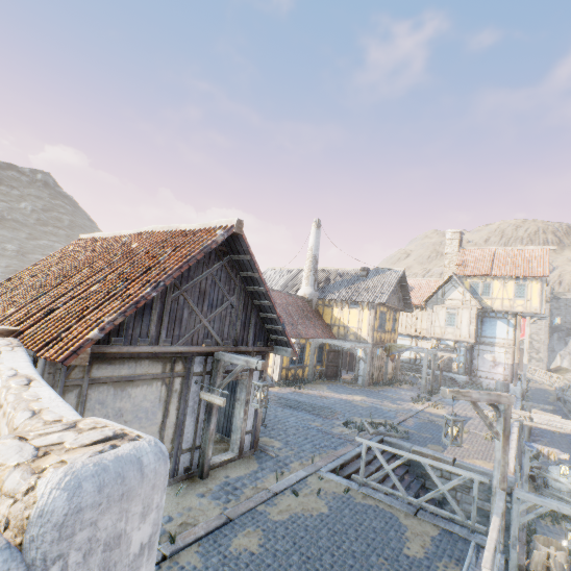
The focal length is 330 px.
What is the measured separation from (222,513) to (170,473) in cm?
161

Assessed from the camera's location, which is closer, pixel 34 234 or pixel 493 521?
pixel 493 521

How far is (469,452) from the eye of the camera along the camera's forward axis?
39.7 feet

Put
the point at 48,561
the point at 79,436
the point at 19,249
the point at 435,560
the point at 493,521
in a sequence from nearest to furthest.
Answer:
the point at 48,561 → the point at 79,436 → the point at 493,521 → the point at 435,560 → the point at 19,249

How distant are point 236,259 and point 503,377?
29066 mm

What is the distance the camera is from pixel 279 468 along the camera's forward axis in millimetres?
8886

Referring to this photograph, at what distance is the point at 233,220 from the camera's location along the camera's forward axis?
24.6 ft

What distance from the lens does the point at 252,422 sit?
378 inches

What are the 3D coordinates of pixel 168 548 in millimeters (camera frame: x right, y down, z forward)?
(-1901, 4280, 5381)

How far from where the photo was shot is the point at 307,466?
909 cm

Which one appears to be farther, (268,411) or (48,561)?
(268,411)

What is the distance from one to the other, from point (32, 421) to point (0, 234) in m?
85.3

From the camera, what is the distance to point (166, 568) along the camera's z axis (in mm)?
5044

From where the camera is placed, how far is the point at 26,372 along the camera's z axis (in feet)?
13.3

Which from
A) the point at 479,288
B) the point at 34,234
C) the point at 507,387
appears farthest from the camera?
the point at 34,234

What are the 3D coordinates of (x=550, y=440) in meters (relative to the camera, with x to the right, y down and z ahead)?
(20.86, 12.20, 25.95)

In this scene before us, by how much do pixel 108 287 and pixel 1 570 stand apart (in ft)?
20.2

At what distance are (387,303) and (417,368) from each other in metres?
12.0

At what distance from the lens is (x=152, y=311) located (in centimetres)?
662

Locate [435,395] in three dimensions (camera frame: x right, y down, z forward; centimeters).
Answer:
(1042, 769, 2307)

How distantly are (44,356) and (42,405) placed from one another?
111 inches

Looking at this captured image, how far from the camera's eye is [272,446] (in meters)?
10.3

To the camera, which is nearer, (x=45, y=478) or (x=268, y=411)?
(x=45, y=478)
